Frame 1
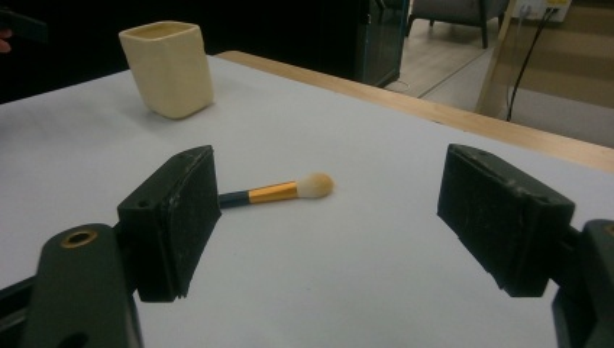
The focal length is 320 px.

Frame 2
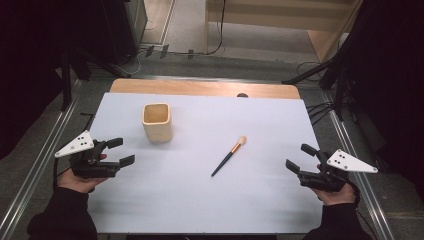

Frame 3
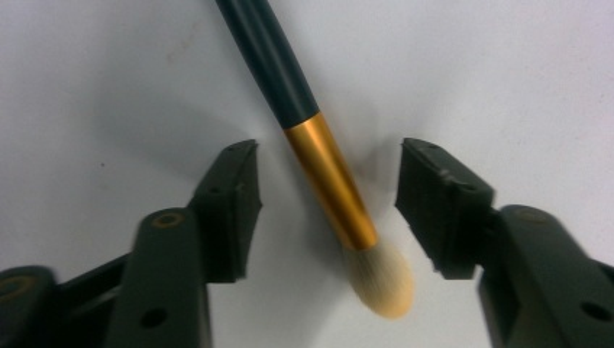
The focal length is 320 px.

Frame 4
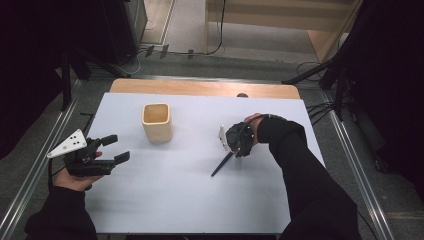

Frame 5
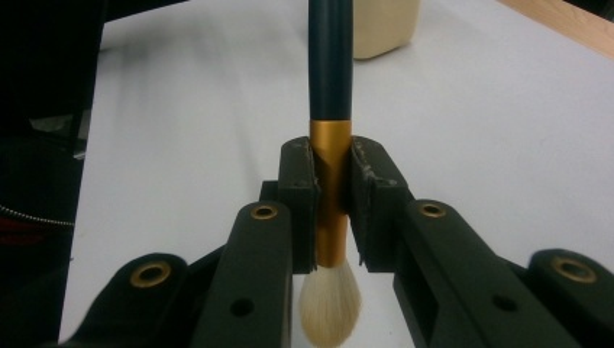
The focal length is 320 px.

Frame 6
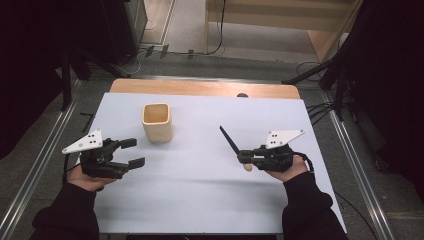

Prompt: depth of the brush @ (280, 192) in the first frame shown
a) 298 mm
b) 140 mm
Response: a

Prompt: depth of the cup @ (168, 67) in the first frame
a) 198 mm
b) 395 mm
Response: b

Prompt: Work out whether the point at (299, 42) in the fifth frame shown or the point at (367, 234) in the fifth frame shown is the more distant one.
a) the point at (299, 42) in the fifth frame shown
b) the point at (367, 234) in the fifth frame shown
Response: a

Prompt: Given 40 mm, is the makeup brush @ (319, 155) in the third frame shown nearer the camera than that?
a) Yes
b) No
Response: b

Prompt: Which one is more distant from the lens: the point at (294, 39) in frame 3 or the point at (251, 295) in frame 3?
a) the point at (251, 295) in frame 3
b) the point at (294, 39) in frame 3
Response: a

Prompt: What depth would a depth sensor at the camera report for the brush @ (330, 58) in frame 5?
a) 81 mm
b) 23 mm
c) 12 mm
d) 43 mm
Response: a

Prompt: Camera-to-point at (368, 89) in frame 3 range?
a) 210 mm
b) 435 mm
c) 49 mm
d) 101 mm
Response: d

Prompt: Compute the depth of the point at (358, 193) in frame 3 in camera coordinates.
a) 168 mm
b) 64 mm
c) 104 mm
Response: c

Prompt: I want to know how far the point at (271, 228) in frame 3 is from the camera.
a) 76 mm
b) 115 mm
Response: b

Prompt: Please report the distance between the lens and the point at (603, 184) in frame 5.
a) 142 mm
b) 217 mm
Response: b

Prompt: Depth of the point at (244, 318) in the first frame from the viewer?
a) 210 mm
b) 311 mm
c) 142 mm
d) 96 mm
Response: a

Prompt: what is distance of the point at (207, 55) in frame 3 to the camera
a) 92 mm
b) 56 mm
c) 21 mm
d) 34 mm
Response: a

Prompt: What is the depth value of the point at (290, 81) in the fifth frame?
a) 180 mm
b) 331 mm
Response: b

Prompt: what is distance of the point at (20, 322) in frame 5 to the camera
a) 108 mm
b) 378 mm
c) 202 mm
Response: c

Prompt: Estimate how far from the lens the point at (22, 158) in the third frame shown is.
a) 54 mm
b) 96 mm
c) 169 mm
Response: b

